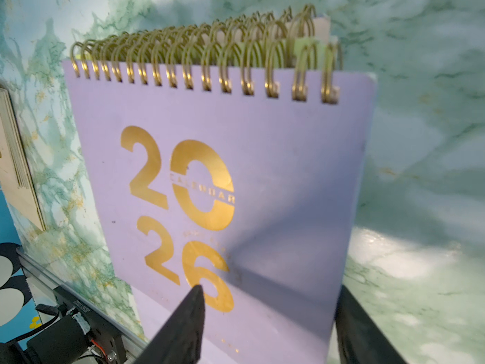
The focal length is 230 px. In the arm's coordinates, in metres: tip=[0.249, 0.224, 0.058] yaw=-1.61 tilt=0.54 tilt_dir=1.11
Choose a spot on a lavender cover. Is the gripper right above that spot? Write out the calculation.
Lavender cover: pixel (240, 164)
Going straight down, the gripper lands at: (263, 298)
Gap right in the image ≈ -0.004 m
Gap up in the image ≈ 0.054 m
Image right, in the arm's axes = (cos(yaw), sin(yaw)) = (cos(-1.61), sin(-1.61)) = (-0.039, -0.999)
Image up, in the arm's axes = (-sin(yaw), cos(yaw)) = (0.999, -0.039)
Move = gap right * image right + gap up * image up = -0.004 * (-0.039, -0.999) + 0.054 * (0.999, -0.039) = (0.054, 0.002) m
New position = tip + move = (0.249, 0.224) + (0.054, 0.002) = (0.303, 0.226) m
Distance to move = sqrt(0.054^2 + 0.002^2) = 0.054 m
Lined up (within 0.02 m)? 0.054 >= 0.02, so no
